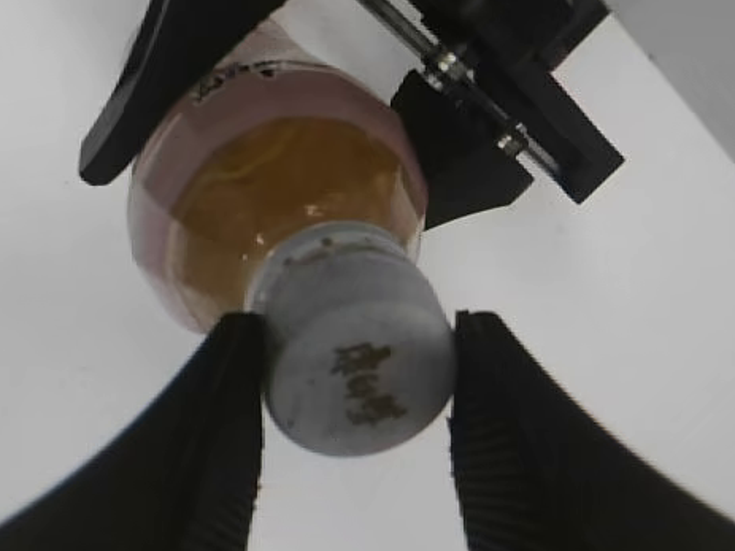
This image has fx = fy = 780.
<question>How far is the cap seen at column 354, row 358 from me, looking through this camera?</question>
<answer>Around 4.2 inches.</answer>
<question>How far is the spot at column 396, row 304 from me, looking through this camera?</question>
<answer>Around 4.2 inches.</answer>
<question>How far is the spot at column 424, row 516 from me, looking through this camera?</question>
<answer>Around 16.7 inches.</answer>
